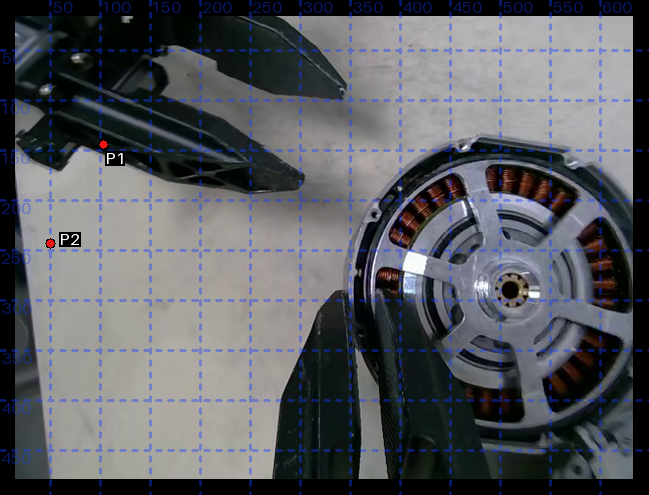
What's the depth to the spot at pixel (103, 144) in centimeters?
11.5
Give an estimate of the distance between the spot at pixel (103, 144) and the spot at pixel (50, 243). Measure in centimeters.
12.0
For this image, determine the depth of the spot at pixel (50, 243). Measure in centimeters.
20.1
